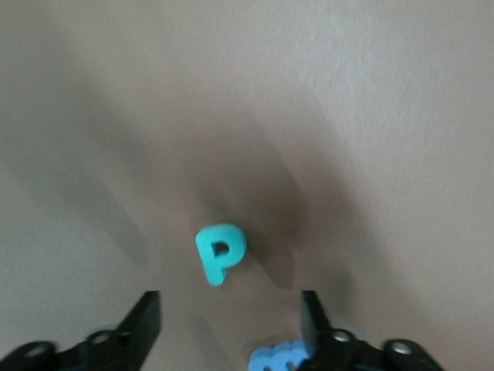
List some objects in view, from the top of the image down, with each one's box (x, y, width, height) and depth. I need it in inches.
1. teal letter P: [195, 224, 52, 62]; 6.3 in
2. blue foam letter: [248, 339, 61, 32]; 6.7 in

